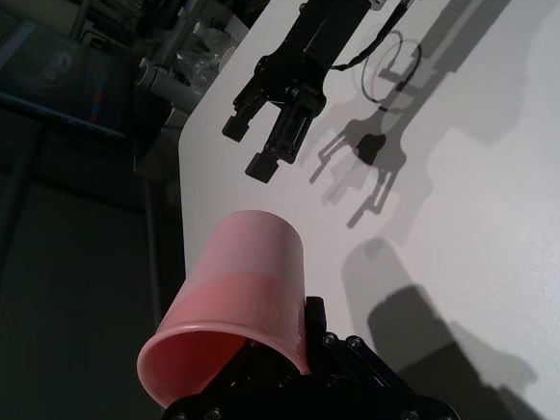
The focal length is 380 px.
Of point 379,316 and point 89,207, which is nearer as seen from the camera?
point 379,316

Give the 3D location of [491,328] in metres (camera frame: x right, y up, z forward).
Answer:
(0.129, -0.072, 0.230)

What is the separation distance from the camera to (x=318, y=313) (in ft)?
0.51

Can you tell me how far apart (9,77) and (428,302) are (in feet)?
3.52

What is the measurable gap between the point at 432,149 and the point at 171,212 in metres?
1.11

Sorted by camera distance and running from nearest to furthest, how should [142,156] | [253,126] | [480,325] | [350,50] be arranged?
1. [480,325]
2. [350,50]
3. [253,126]
4. [142,156]

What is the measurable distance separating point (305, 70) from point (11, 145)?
4.648 ft

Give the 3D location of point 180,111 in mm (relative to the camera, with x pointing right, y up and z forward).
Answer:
(-304, 303, 1151)

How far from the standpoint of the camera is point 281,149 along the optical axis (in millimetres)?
261

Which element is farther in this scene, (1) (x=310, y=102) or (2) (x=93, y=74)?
(2) (x=93, y=74)

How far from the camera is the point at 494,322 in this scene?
0.23 m

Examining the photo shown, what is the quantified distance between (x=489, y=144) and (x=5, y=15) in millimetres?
2862

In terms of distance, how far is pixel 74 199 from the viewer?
1.28m

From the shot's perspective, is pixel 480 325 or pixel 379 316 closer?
pixel 480 325

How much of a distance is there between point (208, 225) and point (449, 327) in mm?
393

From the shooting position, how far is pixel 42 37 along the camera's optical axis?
1.23 metres

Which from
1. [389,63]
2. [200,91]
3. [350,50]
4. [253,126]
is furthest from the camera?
[200,91]

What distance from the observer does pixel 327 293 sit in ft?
1.13

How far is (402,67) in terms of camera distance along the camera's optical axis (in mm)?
359

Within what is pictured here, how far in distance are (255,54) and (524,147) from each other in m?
0.49

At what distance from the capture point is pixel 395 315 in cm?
28.3

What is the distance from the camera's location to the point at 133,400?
89.3 cm

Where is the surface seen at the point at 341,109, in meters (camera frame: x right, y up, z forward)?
(0.068, 0.111, 0.413)
